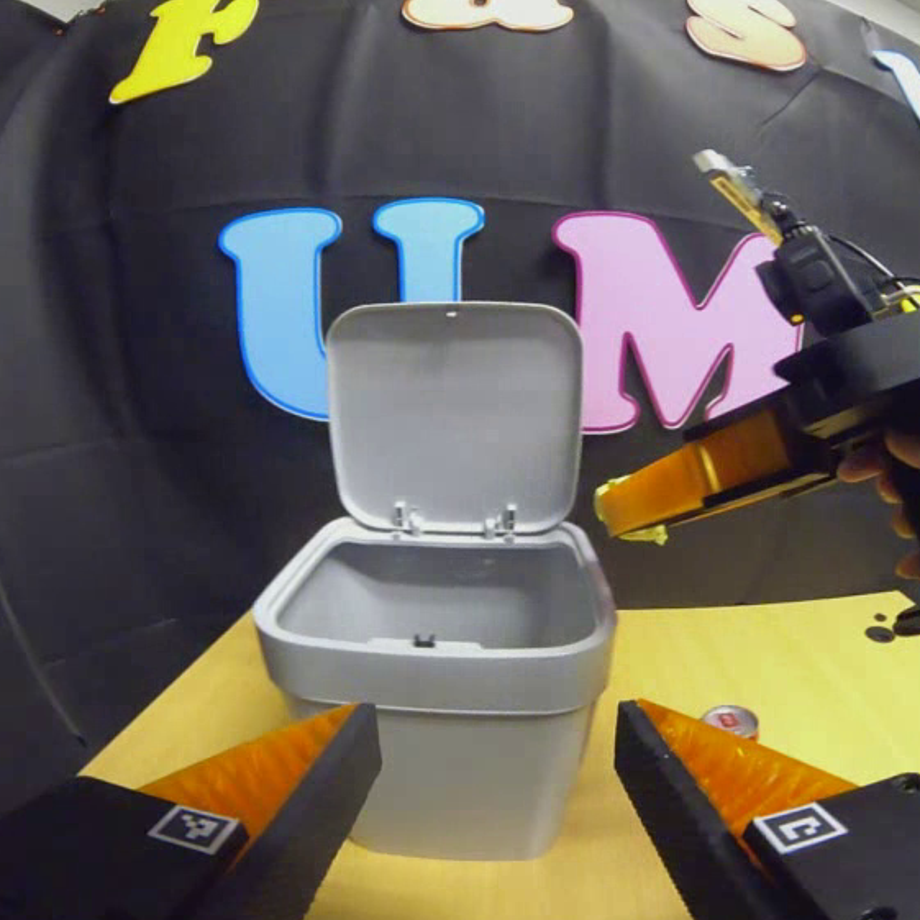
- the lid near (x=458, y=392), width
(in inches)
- Looks like 7.8 in.
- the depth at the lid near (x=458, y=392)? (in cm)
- 39.0 cm, roughly.
